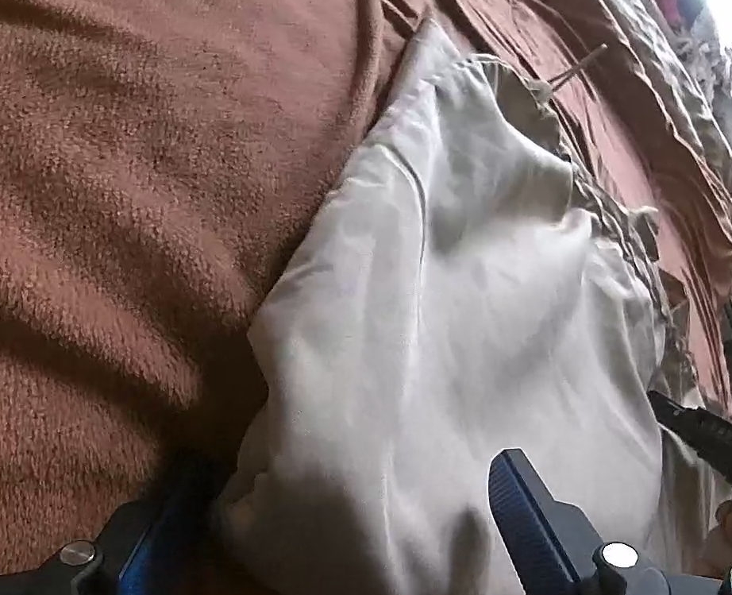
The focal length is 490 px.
Question: Pixel (572, 452) or pixel (229, 294): which one is farther away from the camera?
(A) pixel (229, 294)
(B) pixel (572, 452)
Answer: (B)

Question: Pixel (73, 406) or pixel (510, 347): which one is farther away from the camera?
(A) pixel (73, 406)
(B) pixel (510, 347)
Answer: (B)

Question: Pixel (507, 79) or pixel (628, 89): which one is farther away from the camera?
(A) pixel (628, 89)
(B) pixel (507, 79)
Answer: (A)

Question: Between pixel (73, 406) and pixel (229, 294), what's the distance?
(A) 0.144 m
(B) 0.048 m
(C) 0.083 m
(D) 0.250 m
Answer: (B)

Question: Distance from pixel (507, 79) to pixel (572, 452)?
(A) 0.200 m
(B) 0.097 m
(C) 0.838 m
(D) 0.409 m
Answer: (A)

Question: How far is pixel (62, 381) from pixel (628, 89)?
(A) 0.834 m
(B) 1.216 m
Answer: (A)

Question: what is distance of pixel (62, 381) to the camera
(A) 0.157 m
(B) 0.024 m
(C) 0.044 m
(D) 0.083 m
Answer: (D)

